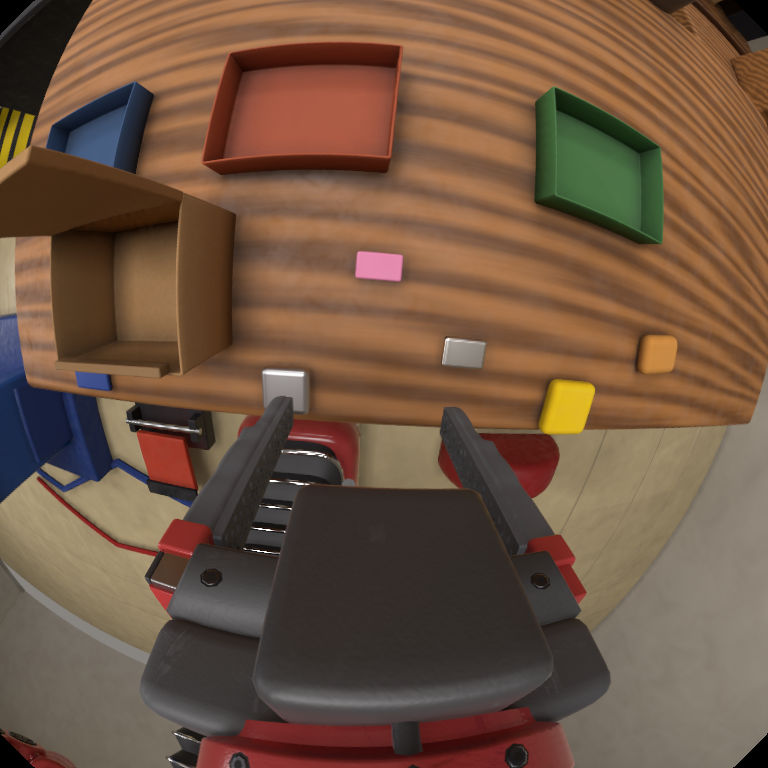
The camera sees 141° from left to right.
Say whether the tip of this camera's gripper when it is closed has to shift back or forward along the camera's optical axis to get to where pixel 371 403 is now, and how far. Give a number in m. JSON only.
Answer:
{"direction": "forward", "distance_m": 0.218}

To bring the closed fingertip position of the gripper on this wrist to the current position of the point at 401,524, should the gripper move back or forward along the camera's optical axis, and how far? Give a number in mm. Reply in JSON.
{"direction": "back", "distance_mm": 127}

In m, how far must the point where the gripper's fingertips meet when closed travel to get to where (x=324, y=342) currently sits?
0.209

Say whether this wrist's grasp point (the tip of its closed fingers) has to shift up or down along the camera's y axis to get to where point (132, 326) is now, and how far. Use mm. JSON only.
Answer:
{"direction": "up", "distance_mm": 96}

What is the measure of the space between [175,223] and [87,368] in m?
0.201

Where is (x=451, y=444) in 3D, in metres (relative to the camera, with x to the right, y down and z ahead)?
(0.033, 0.029, 0.147)

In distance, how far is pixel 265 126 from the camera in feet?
0.848

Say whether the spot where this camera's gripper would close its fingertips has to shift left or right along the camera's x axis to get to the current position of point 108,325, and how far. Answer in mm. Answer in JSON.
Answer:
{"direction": "left", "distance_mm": 367}

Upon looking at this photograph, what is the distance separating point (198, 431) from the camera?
3.437 feet

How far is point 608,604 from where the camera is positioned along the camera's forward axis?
2.223 metres

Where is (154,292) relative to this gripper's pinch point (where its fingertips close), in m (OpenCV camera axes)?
(-0.286, -0.135, 0.147)

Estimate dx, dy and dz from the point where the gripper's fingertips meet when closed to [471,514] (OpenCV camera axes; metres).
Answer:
(0.022, 0.003, -0.124)

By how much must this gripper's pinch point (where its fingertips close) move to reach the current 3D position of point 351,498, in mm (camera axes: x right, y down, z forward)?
(4, 0, -122)

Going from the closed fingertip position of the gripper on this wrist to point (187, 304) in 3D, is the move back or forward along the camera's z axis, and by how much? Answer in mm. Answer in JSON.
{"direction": "forward", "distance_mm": 63}

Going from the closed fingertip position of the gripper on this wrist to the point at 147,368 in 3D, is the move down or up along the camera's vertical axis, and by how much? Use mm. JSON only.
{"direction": "up", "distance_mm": 31}

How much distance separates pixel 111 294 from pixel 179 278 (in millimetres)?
225

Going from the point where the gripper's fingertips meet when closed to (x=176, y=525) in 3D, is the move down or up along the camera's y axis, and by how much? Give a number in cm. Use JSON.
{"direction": "down", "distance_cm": 2.0}

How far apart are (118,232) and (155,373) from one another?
0.262 metres

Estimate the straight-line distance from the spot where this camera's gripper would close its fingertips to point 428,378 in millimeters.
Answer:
221

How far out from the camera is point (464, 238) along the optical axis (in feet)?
1.061
